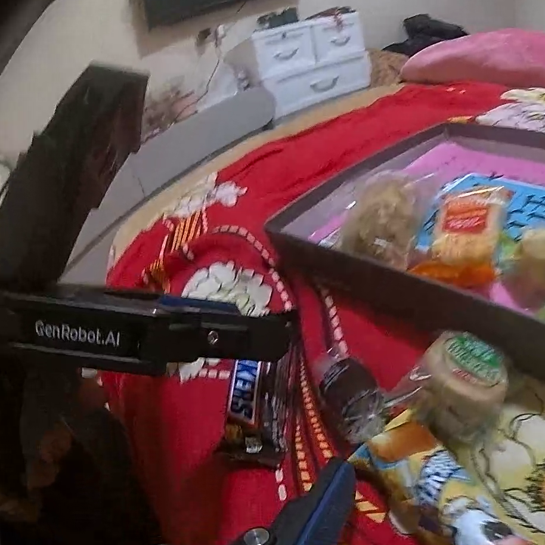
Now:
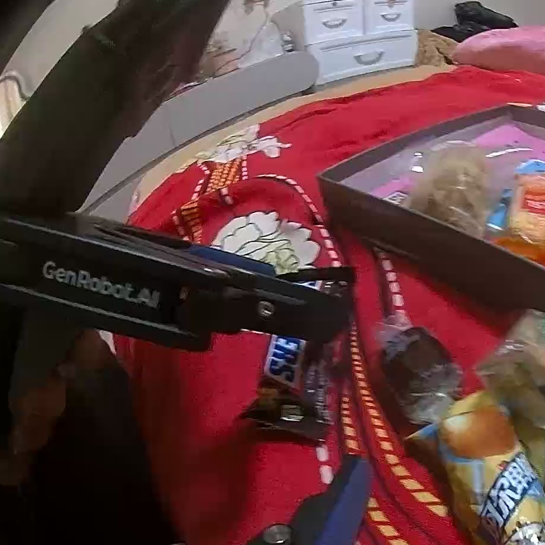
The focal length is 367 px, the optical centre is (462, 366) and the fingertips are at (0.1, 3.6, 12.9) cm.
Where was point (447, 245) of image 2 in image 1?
[373, 278]
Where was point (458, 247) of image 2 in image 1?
[382, 278]
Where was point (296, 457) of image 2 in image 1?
[259, 481]
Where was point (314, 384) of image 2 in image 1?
[269, 417]
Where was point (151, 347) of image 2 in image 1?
[136, 399]
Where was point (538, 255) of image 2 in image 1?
[459, 273]
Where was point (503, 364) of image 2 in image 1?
[414, 386]
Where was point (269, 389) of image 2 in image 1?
[233, 426]
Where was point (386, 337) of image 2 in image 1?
[325, 368]
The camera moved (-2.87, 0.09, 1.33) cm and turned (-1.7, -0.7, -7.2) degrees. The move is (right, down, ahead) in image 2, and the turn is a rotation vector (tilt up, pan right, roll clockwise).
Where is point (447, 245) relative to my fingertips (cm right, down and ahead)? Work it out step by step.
Match in image 1: (373, 278)
Lens distortion: small
With the camera's turn undone = (373, 278) rotated by (1.7, 0.7, 7.2) degrees = (389, 256)
Disparity in x = 389 - 447 = -58 px
Pixels from centre = 389 - 462 = -73 px
Depth = (focal length * move right - pixels from centre * move ahead) / disparity = (367 * (-2.87) - (-73) * 1.33) / (-58) = (-1053.29 - (-97.09)) / (-58) = -956.2 / (-58) = 16.5 cm
Right of the camera: about -0.7 cm
Down from the camera: about -5.6 cm
From the fingertips = (right, down, depth) - fingertips = (-0.7, -5.6, 16.5) - (0.1, 3.6, 12.9) = (-0.8, -9.2, 3.6) cm
Between the fingers? no
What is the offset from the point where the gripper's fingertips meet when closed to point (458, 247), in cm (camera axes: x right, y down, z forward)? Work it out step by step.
Match in image 1: (382, 278)
Lens distortion: small
With the camera's turn undone = (382, 278) rotated by (1.7, 0.7, 7.2) degrees = (398, 258)
Disparity in x = 398 - 458 = -60 px
Pixels from centre = 398 - 462 = -64 px
Depth = (focal length * move right - pixels from centre * move ahead) / disparity = (367 * (-2.87) - (-64) * 1.33) / (-60) = (-1053.29 - (-85.12)) / (-60) = -968.17 / (-60) = 16.1 cm
Right of the camera: about -0.2 cm
Down from the camera: about -5.4 cm
From the fingertips = (right, down, depth) - fingertips = (-0.2, -5.4, 16.1) - (0.1, 3.6, 12.9) = (-0.3, -9.0, 3.2) cm
Between the fingers? no
